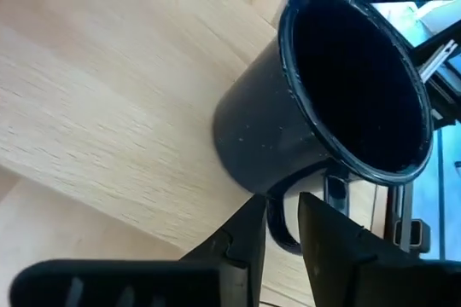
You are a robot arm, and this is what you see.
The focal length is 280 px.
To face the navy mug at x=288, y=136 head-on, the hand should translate 0.6 centimetres right and 2.3 centimetres up.
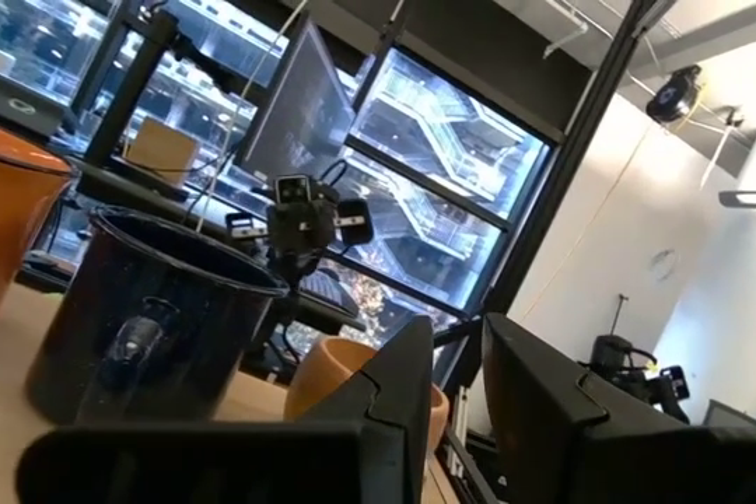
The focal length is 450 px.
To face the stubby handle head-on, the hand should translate 11.7 centimetres left and 3.5 centimetres down.
